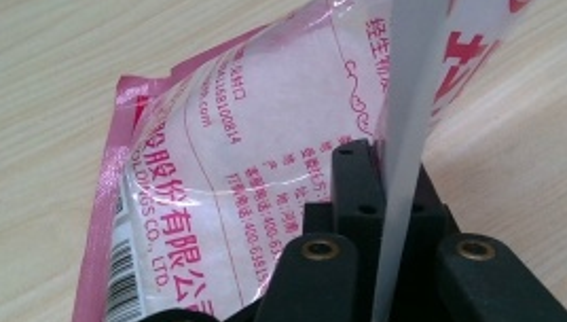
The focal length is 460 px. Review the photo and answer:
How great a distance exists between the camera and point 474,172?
0.160 meters

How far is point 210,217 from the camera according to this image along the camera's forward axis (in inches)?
5.62

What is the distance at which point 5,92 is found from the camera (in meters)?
0.230

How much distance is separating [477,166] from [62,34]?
0.693 feet

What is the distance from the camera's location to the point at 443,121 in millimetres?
176

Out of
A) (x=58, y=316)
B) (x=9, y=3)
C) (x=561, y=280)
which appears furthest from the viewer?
(x=9, y=3)

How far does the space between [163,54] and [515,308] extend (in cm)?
20.3

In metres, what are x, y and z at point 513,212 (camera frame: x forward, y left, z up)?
(0.149, -0.079, -0.018)

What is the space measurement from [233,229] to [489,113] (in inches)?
4.31

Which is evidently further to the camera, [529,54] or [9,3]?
[9,3]

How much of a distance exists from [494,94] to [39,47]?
21.8 cm

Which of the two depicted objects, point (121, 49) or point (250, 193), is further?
point (121, 49)

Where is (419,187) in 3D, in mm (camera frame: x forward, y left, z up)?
(88, -27, -5)

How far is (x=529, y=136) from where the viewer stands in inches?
6.50

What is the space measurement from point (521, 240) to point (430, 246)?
0.083m

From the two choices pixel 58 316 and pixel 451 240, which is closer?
pixel 451 240

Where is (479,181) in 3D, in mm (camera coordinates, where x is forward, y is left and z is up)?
(158, -71, -7)

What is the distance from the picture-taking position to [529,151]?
16.1 centimetres

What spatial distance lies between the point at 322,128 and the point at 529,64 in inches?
4.06

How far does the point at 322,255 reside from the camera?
0.241ft

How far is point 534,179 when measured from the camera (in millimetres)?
155

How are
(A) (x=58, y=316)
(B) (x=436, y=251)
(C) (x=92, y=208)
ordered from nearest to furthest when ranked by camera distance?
(B) (x=436, y=251) < (A) (x=58, y=316) < (C) (x=92, y=208)

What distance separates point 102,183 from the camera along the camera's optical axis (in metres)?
0.186
